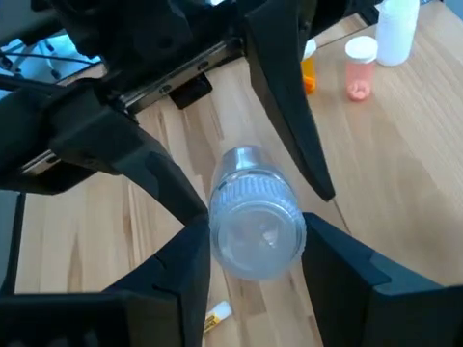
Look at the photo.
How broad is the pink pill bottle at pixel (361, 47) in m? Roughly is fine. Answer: about 0.02 m
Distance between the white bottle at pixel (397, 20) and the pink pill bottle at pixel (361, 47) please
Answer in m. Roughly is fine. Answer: about 0.05 m
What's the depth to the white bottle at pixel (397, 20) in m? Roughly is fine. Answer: about 0.28 m
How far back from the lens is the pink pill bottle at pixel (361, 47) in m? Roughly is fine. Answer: about 0.27 m
